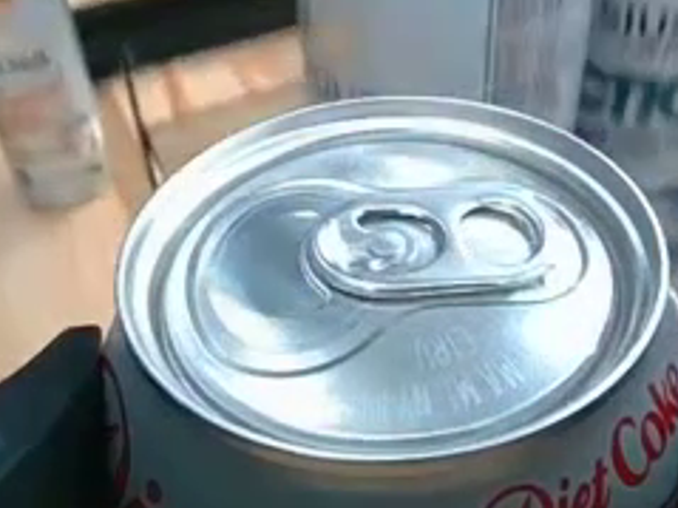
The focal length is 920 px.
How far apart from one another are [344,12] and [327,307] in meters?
0.085

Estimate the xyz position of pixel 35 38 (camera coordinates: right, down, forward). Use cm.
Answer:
(-15.1, -10.7, 45.4)

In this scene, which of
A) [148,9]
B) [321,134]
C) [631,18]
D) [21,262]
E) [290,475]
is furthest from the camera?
[148,9]

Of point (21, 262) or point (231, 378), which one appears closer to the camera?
point (231, 378)

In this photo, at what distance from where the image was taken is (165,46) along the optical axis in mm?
629

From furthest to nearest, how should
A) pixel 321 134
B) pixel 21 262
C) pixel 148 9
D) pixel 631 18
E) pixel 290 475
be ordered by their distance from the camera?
pixel 148 9 > pixel 21 262 > pixel 631 18 > pixel 321 134 > pixel 290 475

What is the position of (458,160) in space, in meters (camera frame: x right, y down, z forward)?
(0.013, -0.010, 0.101)

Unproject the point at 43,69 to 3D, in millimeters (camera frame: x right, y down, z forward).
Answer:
(-151, -95, 468)

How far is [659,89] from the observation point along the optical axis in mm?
195

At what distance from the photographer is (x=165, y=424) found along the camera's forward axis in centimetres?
8.1

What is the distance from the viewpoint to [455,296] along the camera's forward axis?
8.6 centimetres

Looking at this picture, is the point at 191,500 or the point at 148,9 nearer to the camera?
the point at 191,500

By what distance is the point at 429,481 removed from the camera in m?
0.074

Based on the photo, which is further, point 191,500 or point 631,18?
point 631,18

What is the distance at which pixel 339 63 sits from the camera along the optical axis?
0.166 metres

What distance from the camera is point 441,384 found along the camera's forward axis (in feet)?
0.257

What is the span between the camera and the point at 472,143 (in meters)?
0.103

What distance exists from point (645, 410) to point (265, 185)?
45 millimetres

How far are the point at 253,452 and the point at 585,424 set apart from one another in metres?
0.028

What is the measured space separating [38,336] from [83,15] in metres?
0.283

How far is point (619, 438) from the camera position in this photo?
7.9 centimetres

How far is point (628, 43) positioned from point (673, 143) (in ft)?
0.087
